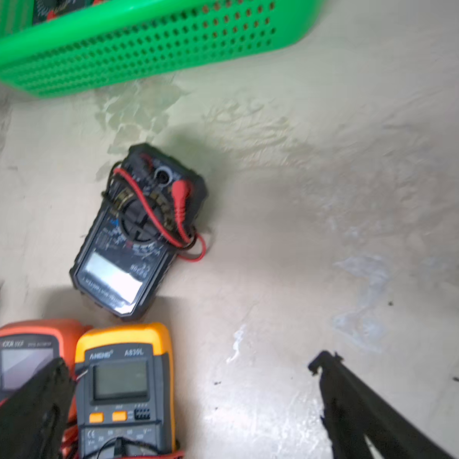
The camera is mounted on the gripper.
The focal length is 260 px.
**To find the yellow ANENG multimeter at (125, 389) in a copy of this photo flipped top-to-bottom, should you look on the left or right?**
left

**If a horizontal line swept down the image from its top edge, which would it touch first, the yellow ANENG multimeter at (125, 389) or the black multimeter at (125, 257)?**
the black multimeter

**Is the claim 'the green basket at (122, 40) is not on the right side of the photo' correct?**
yes

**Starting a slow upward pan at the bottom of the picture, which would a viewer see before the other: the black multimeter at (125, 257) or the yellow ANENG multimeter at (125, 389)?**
the yellow ANENG multimeter

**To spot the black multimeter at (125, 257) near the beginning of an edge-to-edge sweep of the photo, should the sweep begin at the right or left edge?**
left

